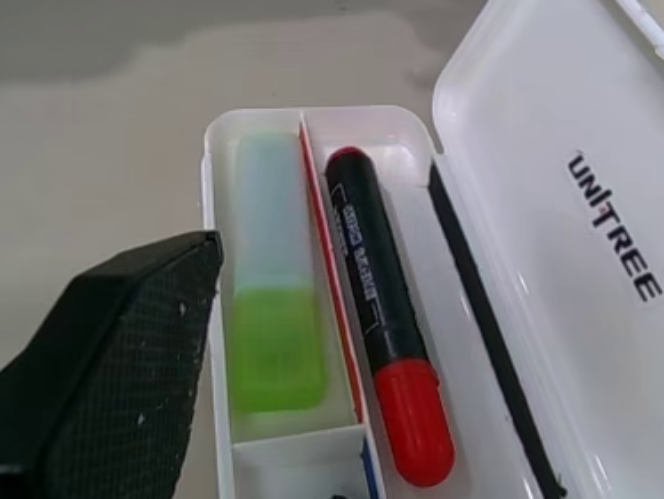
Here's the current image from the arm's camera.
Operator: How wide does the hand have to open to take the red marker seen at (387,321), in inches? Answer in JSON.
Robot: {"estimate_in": 0.7}
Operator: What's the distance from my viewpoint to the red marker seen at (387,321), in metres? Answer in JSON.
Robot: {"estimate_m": 0.222}
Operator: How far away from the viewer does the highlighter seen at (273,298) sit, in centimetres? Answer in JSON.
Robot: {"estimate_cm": 22.3}
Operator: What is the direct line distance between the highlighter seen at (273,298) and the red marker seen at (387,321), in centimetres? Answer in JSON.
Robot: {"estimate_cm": 3.7}
